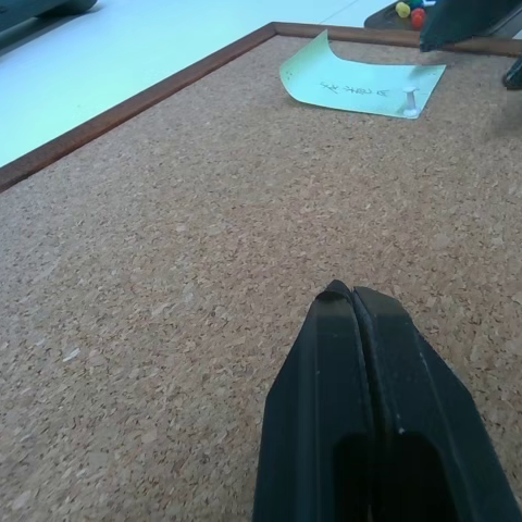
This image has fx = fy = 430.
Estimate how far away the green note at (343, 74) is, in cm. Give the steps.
Real size ≈ 7.3 cm
Endpoints: (289, 59), (427, 99)
Apparent size = √((427 − 289)² + (99 − 59)²) = 144 px
Distance = focal length × real size / apparent size = 430 × 7.3 / 144 = 21.8 cm
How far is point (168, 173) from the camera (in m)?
0.18
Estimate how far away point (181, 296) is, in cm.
12.7
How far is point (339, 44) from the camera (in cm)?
26.3
